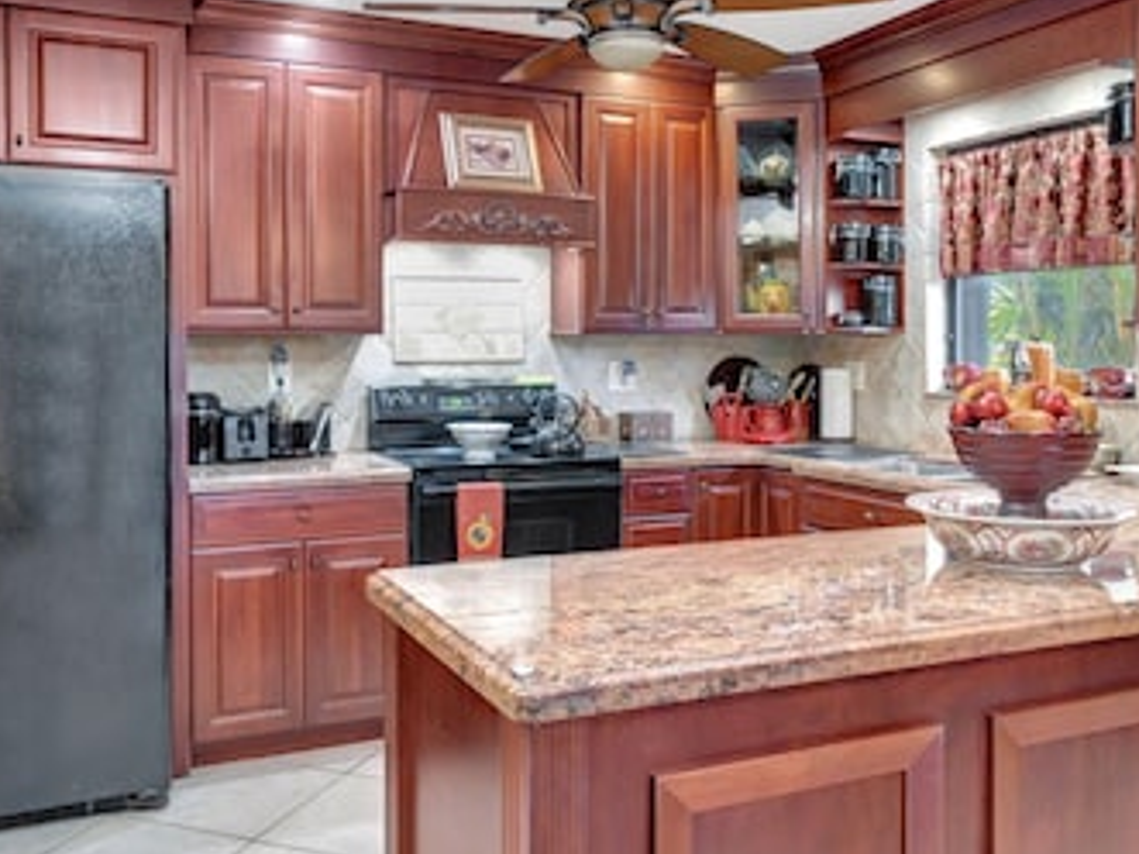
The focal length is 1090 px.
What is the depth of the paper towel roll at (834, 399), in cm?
474.2
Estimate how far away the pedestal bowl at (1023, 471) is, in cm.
188.8
